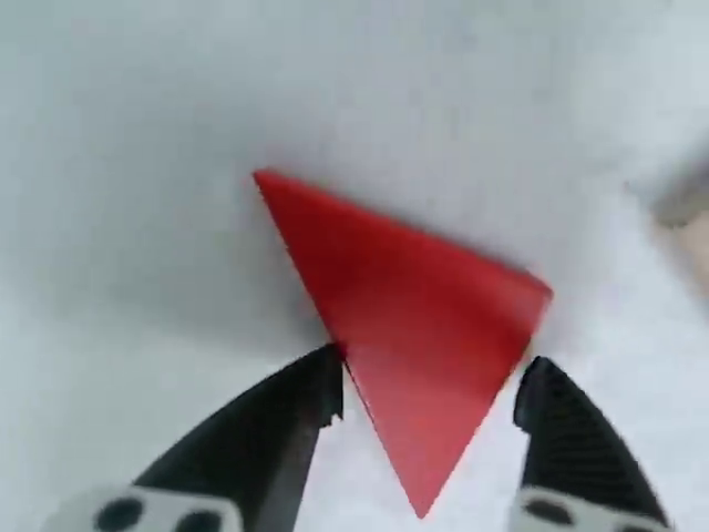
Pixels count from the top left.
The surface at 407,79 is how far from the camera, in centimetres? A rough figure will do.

10

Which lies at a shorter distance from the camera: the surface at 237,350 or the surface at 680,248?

surface at 680,248

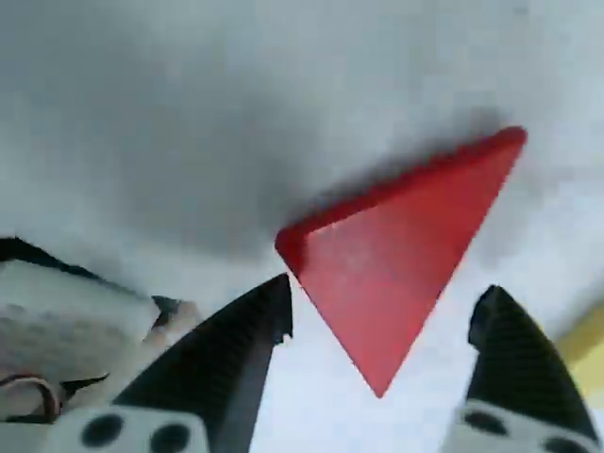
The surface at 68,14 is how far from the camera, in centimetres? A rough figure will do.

10

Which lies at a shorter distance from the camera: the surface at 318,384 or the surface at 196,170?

surface at 196,170

